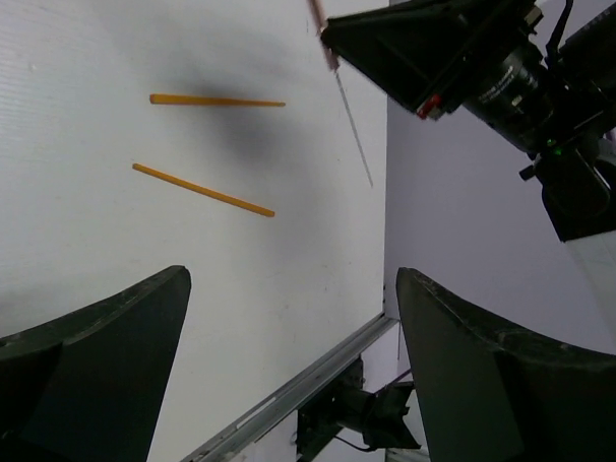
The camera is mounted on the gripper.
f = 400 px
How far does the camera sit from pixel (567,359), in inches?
That's 2.5 inches.
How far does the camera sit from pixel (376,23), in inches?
That's 10.2 inches.
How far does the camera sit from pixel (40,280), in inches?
That's 10.6 inches.
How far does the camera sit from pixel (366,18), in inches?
That's 10.2 inches.
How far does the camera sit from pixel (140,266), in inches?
That's 13.2 inches.
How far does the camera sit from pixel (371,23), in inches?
That's 10.2 inches.
